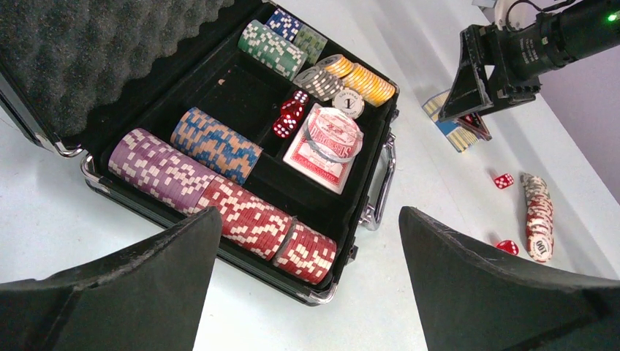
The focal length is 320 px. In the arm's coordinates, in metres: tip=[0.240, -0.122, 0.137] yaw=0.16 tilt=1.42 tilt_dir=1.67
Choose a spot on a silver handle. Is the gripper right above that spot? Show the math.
Silver handle: pixel (371, 217)
Spot straight below the gripper: (255, 265)
Offset right in the image ≈ 0.109 m
Offset up in the image ≈ 0.058 m
Image right, in the arm's axes = (cos(yaw), sin(yaw)) = (cos(0.16), sin(0.16)) = (0.987, 0.159)
Image up, in the arm's axes = (-sin(yaw), cos(yaw)) = (-0.159, 0.987)
Move = offset right × image right + offset up × image up = 0.109 × (0.987, 0.159) + 0.058 × (-0.159, 0.987) = (0.098, 0.075) m
Goal = tip + move = (0.240, -0.122) + (0.098, 0.075) = (0.338, -0.047) m
Length of the move = √(0.098² + 0.075²) = 0.123 m
Lined up (within 0.02 m)? 0.123 ≥ 0.02, so no
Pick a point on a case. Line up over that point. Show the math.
Case: pixel (208, 77)
Spot straight below the gripper: (255, 265)
Offset right in the image ≈ -0.061 m
Offset up in the image ≈ 0.175 m
Image right, in the arm's axes = (cos(yaw), sin(yaw)) = (cos(0.16), sin(0.16)) = (0.987, 0.159)
Image up, in the arm's axes = (-sin(yaw), cos(yaw)) = (-0.159, 0.987)
Move = offset right × image right + offset up × image up = -0.061 × (0.987, 0.159) + 0.175 × (-0.159, 0.987) = (-0.088, 0.163) m
Goal = tip + move = (0.240, -0.122) + (-0.088, 0.163) = (0.152, 0.041) m
Length of the move = √((-0.088)² + 0.163²) = 0.185 m
Already lined up (within 0.02 m)? 0.185 ≥ 0.02, so no
